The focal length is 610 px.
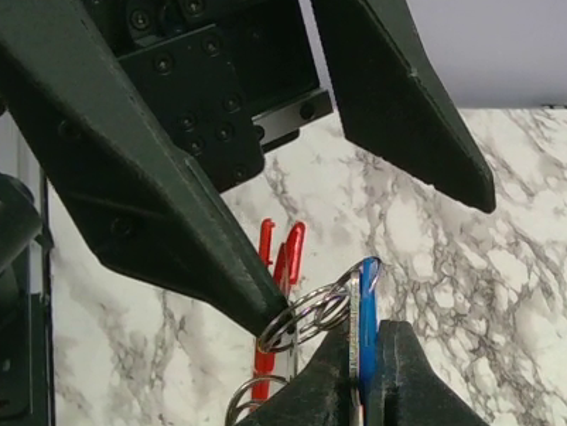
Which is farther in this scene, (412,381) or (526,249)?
(526,249)

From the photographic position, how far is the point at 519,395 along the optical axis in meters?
0.546

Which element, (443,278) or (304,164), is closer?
(443,278)

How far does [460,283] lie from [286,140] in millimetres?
453

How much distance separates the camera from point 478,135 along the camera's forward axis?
2.600 feet

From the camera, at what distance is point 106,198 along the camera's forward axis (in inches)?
6.29

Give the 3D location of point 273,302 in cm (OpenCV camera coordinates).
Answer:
(-0.2, 1.9, 13.1)

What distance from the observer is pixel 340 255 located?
0.629 meters

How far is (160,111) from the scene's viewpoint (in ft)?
0.612

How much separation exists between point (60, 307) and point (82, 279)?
0.032m

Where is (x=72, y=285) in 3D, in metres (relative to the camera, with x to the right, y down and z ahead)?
(-0.178, 0.064, 0.571)

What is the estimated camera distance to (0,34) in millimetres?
135

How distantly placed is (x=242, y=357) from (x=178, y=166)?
16.74 inches

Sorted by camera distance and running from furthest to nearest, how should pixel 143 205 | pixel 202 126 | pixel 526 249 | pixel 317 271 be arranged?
pixel 526 249
pixel 317 271
pixel 202 126
pixel 143 205

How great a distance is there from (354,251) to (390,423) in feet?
1.823

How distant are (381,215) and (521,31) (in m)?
0.351

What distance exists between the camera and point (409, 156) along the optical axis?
17.5cm

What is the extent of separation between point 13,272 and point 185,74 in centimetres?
39.1

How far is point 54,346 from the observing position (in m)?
0.532

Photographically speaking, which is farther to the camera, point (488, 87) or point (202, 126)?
point (488, 87)

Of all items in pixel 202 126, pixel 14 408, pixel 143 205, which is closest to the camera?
pixel 143 205

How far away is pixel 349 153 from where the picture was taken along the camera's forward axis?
0.732m

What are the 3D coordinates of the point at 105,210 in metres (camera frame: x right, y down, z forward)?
(-0.044, 0.000, 0.167)
